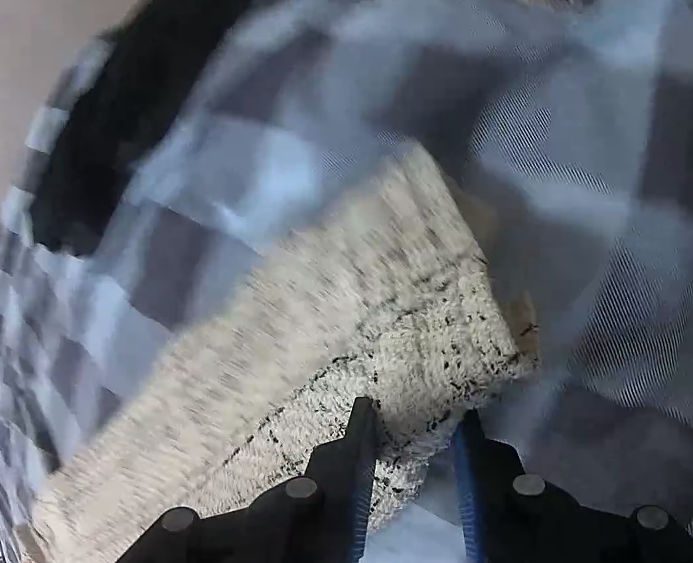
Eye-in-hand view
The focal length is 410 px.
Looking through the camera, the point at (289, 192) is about 10.1 in away.
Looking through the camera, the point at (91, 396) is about 15.2 in away.
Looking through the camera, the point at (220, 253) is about 11.1 in away.
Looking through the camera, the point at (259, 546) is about 2.5 in away.
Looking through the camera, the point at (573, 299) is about 5.9 in away.
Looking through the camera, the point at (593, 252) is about 5.8 in away.
